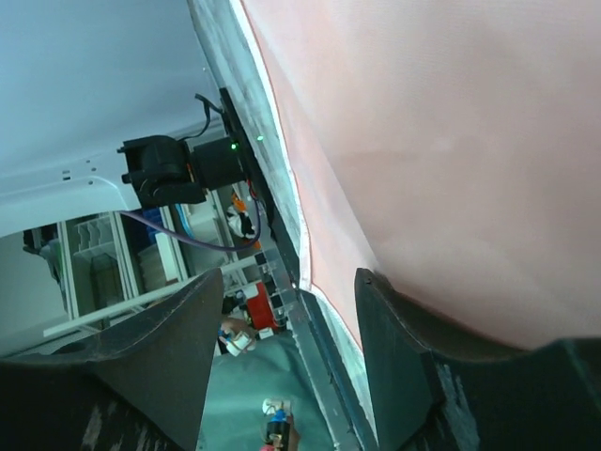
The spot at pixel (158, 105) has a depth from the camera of 73.2cm.
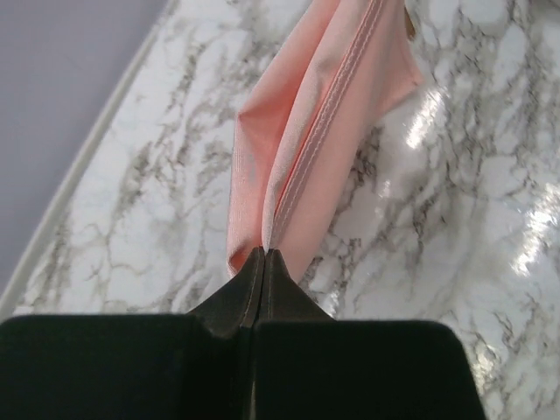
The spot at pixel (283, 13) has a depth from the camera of 41.5cm.
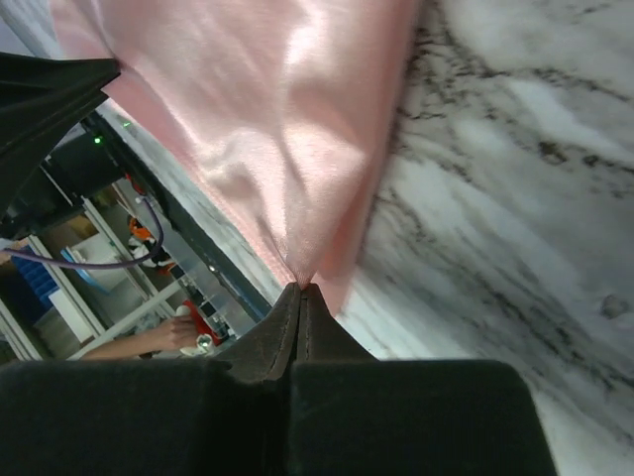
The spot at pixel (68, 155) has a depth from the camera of 42.5cm.
